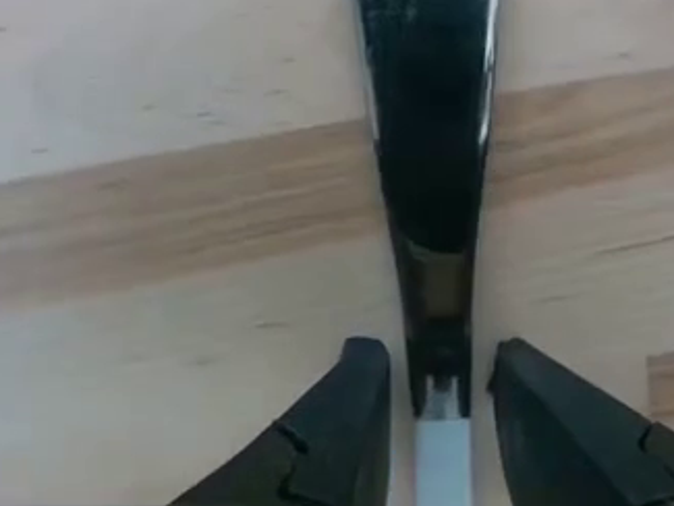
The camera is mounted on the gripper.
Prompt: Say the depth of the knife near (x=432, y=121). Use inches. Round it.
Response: about 4 in

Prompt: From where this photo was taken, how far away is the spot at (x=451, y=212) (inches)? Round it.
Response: about 4 in

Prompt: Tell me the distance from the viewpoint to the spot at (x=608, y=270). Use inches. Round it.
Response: about 4 in

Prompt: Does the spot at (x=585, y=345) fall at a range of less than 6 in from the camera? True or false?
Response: true

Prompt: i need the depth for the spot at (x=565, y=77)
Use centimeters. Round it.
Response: about 10 cm

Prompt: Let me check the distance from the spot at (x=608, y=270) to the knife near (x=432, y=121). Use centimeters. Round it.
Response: about 4 cm

